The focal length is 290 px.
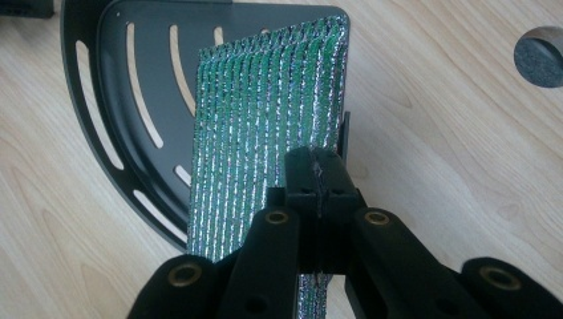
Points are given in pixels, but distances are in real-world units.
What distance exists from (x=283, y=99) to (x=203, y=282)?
0.287ft

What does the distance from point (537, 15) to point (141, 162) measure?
337 mm

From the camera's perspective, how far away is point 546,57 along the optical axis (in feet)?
0.728

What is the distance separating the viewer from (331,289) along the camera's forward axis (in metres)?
0.218

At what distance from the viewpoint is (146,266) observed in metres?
0.232

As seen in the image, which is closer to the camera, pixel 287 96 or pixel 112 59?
pixel 287 96

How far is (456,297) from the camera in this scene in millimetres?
49

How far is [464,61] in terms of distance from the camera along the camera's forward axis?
0.226 m

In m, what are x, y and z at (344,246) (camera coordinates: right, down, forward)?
(0.018, 0.024, 0.080)

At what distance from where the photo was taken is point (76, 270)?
0.776 feet

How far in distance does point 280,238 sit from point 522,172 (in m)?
0.234

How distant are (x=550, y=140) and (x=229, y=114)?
239 mm

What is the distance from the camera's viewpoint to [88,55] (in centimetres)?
25.2

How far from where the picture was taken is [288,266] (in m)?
0.058

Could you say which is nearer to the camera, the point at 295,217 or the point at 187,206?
the point at 295,217

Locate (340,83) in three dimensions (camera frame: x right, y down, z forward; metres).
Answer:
(0.023, -0.030, 0.110)

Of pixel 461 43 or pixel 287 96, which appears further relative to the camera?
pixel 461 43
